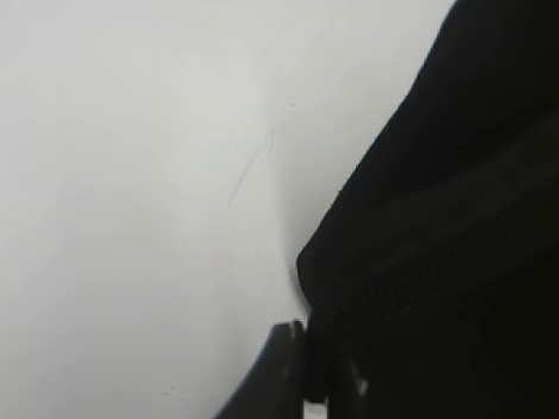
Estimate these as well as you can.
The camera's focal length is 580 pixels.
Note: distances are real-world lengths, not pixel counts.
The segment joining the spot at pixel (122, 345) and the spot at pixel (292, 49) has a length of 211 millimetres.
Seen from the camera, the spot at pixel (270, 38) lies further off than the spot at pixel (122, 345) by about 110 millimetres.
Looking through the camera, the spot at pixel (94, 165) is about 312 millimetres away.
